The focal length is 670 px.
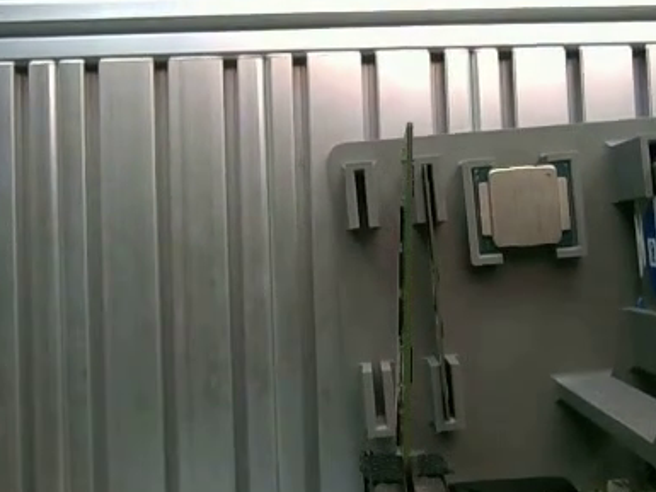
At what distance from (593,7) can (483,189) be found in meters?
0.13

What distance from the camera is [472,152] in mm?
374

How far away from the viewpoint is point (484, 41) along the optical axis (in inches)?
15.05

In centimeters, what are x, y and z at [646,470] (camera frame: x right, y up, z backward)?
(17.5, -12.4, -36.0)

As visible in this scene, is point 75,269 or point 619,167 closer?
point 619,167

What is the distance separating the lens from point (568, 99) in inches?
14.99

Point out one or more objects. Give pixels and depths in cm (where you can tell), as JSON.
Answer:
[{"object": "ram", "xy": [409, 320]}, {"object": "grey parts holder", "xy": [512, 371], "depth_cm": 37.2}, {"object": "silver processor", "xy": [529, 208], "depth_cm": 35.9}]

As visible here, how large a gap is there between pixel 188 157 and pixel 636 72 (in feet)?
0.88

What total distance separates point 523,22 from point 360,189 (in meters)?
0.14

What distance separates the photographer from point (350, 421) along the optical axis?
0.38 m

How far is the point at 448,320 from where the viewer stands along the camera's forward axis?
14.69 inches

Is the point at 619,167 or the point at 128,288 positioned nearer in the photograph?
the point at 619,167

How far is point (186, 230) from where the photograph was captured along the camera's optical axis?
386 millimetres

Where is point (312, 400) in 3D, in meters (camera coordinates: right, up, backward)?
(-0.008, -0.087, -0.382)

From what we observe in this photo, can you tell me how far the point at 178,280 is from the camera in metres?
0.39

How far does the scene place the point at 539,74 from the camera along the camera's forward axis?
1.248ft

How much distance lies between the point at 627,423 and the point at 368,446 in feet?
0.48
